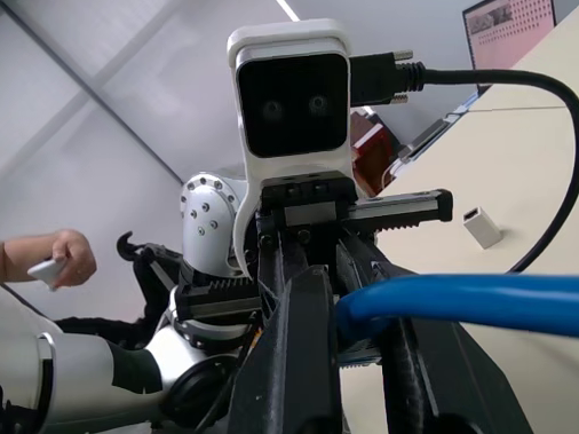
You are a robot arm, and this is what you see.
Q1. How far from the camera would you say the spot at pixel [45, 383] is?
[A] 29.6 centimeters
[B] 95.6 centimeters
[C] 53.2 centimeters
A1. A

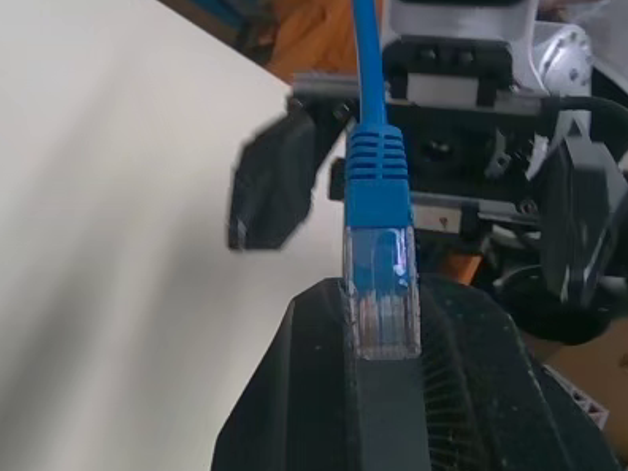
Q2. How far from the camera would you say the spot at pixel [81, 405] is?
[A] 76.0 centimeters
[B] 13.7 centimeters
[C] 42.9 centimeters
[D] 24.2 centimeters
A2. D

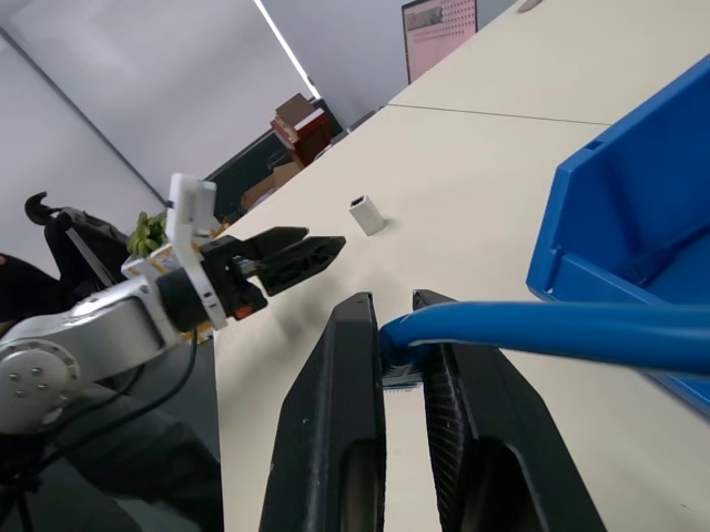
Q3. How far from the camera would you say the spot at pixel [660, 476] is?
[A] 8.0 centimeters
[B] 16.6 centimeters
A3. B

